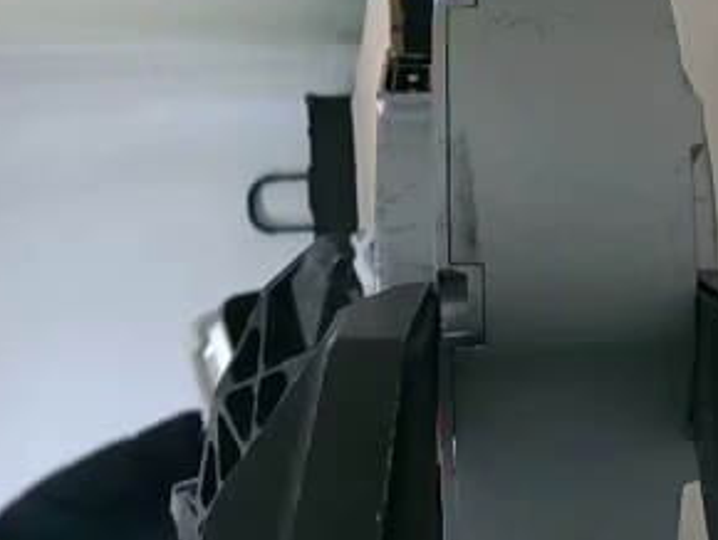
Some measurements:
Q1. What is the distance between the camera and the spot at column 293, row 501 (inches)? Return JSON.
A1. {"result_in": 2.6}

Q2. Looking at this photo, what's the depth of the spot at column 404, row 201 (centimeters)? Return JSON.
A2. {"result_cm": 10.9}

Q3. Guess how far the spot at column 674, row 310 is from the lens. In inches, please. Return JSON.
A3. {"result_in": 3.6}

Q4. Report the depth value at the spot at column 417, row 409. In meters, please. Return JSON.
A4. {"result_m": 0.079}

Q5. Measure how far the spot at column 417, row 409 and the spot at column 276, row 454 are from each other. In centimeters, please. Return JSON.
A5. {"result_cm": 1.4}

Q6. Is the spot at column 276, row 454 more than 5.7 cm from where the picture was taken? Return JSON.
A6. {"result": true}

